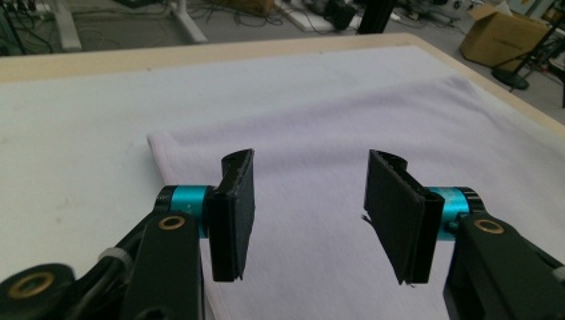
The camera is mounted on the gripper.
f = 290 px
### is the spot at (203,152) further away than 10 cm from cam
yes

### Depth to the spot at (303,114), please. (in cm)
26.1 cm

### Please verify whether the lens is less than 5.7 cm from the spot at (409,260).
no

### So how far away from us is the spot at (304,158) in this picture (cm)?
22.2 cm

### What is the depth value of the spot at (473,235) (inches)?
2.5 in

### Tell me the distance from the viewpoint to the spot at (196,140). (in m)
0.211 m

